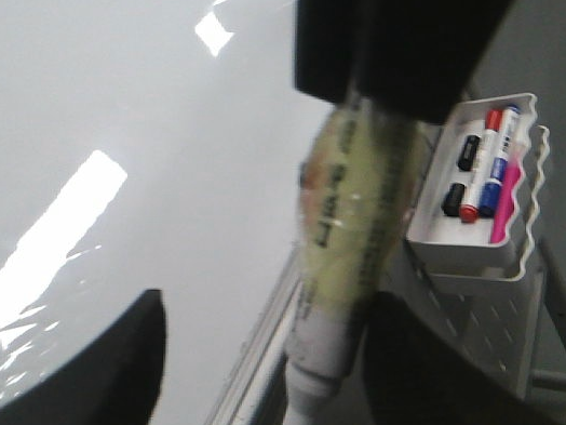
Check if the surface at (16, 368) is closer to camera than the surface at (155, 255). True or false?
true
I'd like to know which is nearer the camera: the surface at (426, 356) or the surface at (54, 49).
the surface at (426, 356)
How far does the surface at (240, 102) lie from the point of view of this shot? I need it in cm. No need to be exact. Don't use digits.
thirty-four centimetres
Give the depth of the surface at (533, 229) relative to the camera. I need it in cm. No need to be exact. Don't use digits.
forty-seven centimetres
Looking at this photo, what's the depth of the surface at (143, 393)? I need it in cm. No need to be exact. Don't use digits.
ten centimetres
